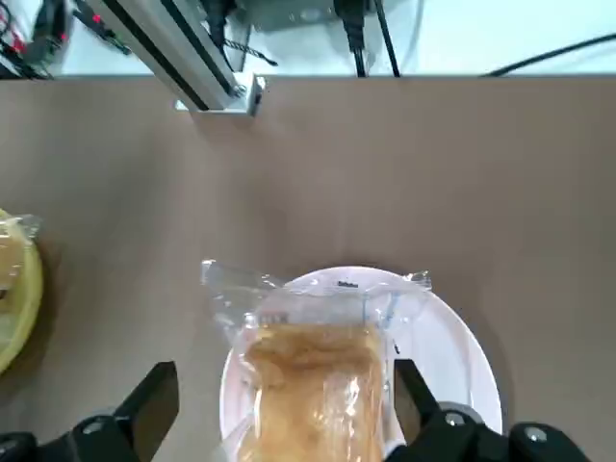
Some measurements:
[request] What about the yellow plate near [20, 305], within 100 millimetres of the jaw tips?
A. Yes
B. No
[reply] B
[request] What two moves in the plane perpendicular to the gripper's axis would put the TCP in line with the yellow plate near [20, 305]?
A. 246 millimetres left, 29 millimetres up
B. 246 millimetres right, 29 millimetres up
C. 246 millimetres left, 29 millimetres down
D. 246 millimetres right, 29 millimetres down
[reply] C
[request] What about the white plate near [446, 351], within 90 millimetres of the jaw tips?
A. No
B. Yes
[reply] A
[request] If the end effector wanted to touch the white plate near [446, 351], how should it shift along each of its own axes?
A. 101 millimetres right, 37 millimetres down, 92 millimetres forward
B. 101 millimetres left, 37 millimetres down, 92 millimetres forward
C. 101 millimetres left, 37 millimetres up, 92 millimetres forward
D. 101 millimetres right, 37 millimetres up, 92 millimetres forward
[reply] A
